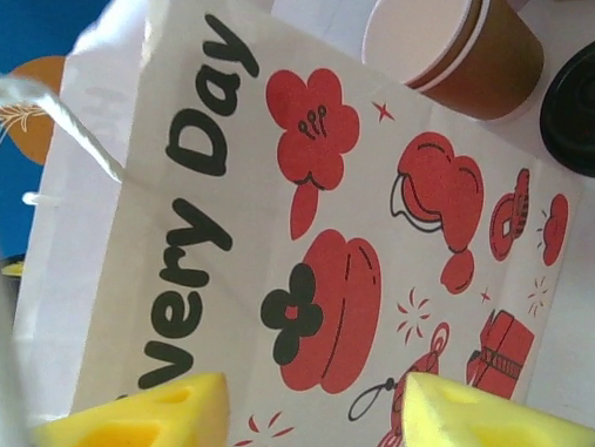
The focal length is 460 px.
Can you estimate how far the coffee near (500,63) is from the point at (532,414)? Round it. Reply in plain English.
Looks like 0.25m.
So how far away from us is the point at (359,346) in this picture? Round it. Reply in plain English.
Depth: 0.18m.
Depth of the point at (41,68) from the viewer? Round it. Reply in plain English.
Estimated at 0.65m.
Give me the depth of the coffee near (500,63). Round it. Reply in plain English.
It's 0.27m away.
